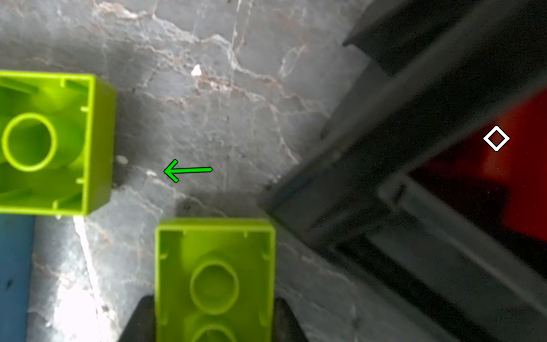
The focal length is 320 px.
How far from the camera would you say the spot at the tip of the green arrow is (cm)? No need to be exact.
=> ~10 centimetres
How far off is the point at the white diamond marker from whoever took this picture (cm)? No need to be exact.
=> ~8 centimetres
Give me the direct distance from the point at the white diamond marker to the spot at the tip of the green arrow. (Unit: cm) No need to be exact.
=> ~8 centimetres
